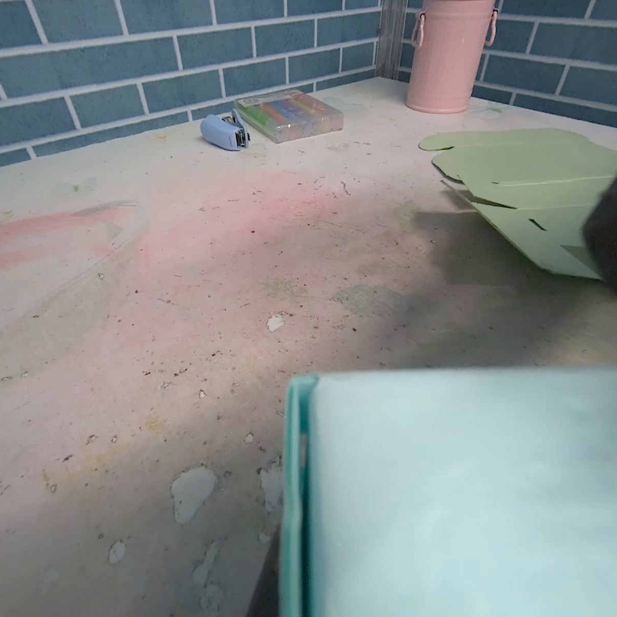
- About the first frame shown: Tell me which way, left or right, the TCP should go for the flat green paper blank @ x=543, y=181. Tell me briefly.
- Right, I think.
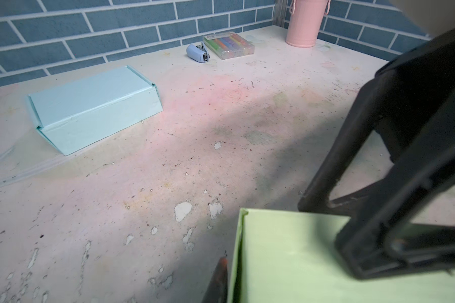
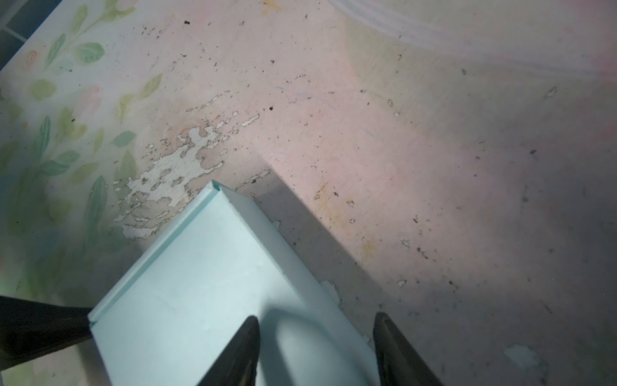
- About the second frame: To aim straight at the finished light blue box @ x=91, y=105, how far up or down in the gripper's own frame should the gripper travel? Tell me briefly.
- Shift 52 mm up to line up.
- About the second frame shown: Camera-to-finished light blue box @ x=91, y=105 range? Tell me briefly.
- Estimated at 236 mm.
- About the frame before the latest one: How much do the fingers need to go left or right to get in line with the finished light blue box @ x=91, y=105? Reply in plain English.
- 197 mm left to line up with the finished light blue box @ x=91, y=105.
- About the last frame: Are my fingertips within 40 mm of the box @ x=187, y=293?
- Nope.
